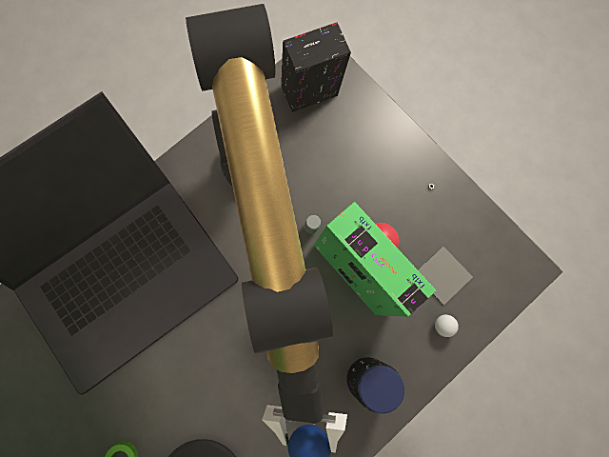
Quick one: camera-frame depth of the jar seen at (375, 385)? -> 713 mm
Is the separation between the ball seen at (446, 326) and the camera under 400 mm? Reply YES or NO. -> NO
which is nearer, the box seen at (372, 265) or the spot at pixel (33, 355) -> the box seen at (372, 265)
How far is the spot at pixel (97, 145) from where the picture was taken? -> 720 mm
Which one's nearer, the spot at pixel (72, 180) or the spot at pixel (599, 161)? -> the spot at pixel (72, 180)
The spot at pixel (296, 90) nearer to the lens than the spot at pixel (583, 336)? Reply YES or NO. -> YES
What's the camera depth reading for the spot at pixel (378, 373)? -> 717 mm
